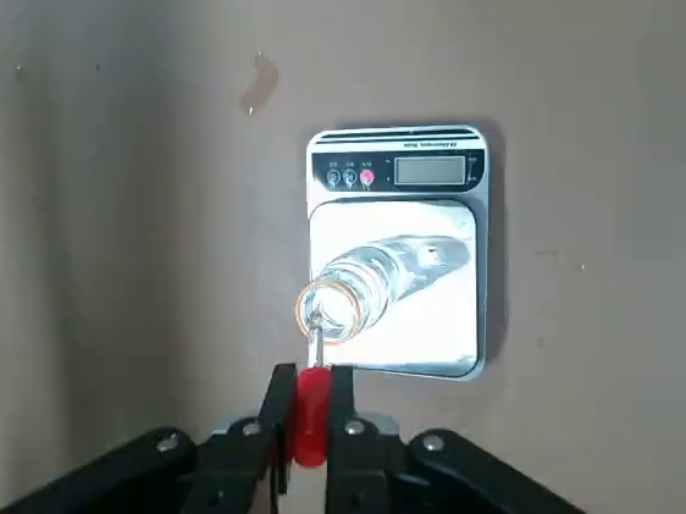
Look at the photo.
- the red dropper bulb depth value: 13.4 centimetres
